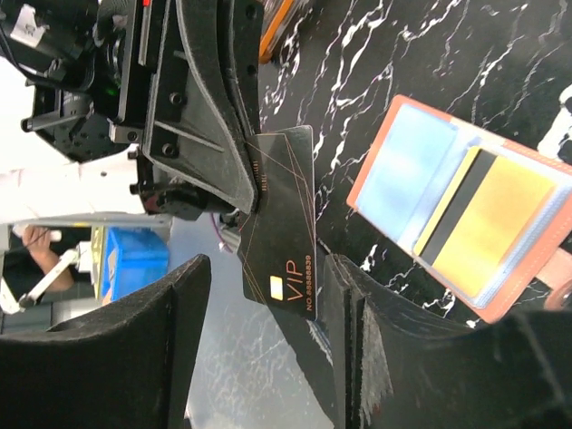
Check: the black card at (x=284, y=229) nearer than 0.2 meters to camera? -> Yes.
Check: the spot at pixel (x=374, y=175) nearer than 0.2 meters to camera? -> No.
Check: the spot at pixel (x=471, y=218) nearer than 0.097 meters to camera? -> No.
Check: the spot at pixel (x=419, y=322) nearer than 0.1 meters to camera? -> Yes.
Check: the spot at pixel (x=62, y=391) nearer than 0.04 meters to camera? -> No.
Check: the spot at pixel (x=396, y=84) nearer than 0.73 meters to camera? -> Yes.
